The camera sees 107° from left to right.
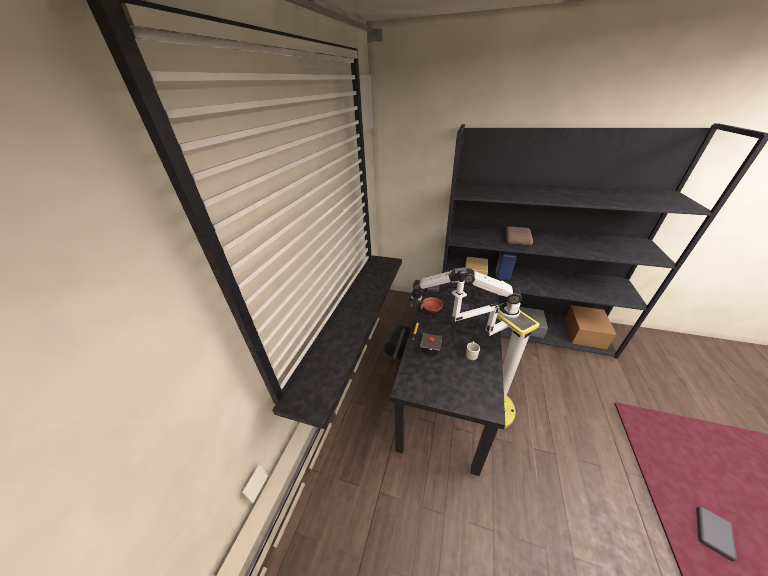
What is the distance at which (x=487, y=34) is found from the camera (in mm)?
2146

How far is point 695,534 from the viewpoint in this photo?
67.19 inches

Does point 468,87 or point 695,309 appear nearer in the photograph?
point 468,87

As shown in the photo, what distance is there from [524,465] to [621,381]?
1.348 meters

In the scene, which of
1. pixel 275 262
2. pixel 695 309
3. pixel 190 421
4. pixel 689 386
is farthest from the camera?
pixel 695 309

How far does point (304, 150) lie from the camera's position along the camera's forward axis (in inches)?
68.16

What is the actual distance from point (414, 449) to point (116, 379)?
75.85 inches

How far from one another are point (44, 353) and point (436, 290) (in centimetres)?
225.3

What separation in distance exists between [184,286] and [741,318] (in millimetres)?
4653

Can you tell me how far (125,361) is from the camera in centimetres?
93.2

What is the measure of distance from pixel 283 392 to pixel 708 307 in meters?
4.033

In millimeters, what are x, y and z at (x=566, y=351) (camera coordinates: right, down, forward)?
(1875, 653, 2897)

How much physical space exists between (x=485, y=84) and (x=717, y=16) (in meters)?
1.396

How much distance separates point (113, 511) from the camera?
962 mm

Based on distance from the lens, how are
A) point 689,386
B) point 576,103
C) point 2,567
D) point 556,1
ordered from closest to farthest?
point 2,567 → point 556,1 → point 576,103 → point 689,386

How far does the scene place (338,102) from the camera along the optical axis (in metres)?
2.052

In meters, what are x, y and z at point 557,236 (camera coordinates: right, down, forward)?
(1.635, -0.485, 2.657)

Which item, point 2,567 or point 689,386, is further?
point 689,386

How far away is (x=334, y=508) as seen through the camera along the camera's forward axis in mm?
1890

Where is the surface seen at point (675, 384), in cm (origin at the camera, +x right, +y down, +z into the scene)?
(263.8, 87.3, 255.1)

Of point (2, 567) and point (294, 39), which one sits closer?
point (2, 567)

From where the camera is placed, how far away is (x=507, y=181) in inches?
103.06

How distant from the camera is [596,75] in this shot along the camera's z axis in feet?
6.911
